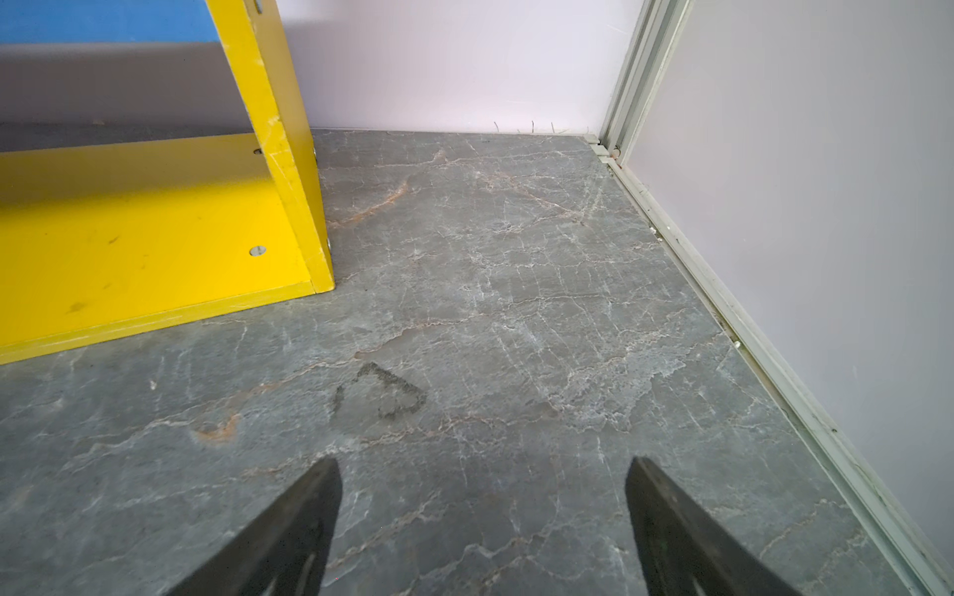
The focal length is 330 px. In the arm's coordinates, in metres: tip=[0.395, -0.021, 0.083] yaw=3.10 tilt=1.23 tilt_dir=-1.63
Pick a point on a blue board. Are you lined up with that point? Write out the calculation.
Blue board: at (177, 23)
Where the gripper would land if lowered straight down: (466, 531)
Offset right in the picture ≈ -0.109 m
Offset up in the picture ≈ 0.112 m
Picture right, in the arm's axes = (cos(yaw), sin(yaw)) = (cos(3.10), sin(3.10)) = (-0.999, 0.042)
Picture up, in the arm's axes = (-sin(yaw), cos(yaw)) = (-0.042, -0.999)
Move = offset right × picture right + offset up × picture up = -0.109 × (-0.999, 0.042) + 0.112 × (-0.042, -0.999) = (0.104, -0.116) m
New position = tip + move = (0.395, -0.021) + (0.104, -0.116) = (0.499, -0.137) m
Length of the move = √(0.104² + (-0.116)²) = 0.156 m
Lined up (within 0.02 m)? 0.156 ≥ 0.02, so no
